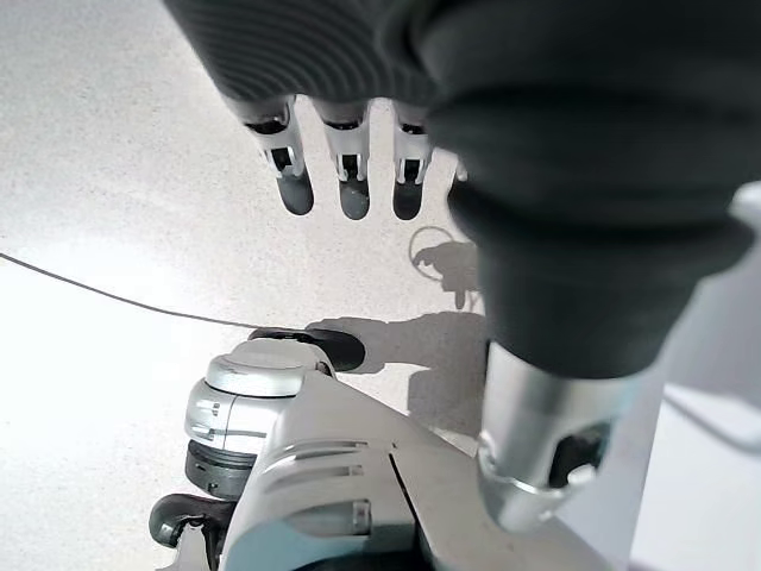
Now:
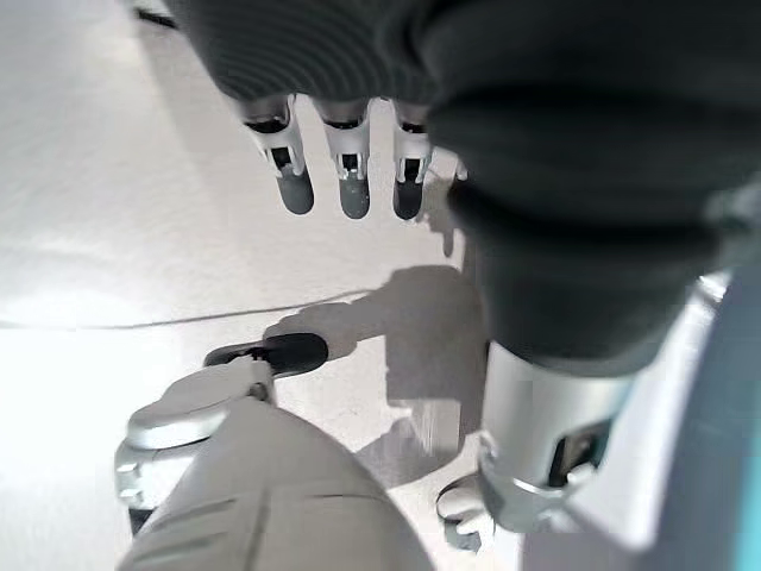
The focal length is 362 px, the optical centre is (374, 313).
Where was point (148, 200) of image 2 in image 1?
[238, 180]
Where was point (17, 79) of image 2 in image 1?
[155, 53]
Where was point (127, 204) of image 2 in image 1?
[220, 179]
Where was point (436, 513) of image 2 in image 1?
hidden
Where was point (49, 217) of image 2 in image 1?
[150, 175]
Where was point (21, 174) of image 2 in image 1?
[137, 134]
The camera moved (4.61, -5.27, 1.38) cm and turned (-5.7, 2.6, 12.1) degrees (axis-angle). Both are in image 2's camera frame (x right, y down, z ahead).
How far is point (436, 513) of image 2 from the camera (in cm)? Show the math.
In image 1: hidden, so can't triangulate
Depth: about 70.0 cm
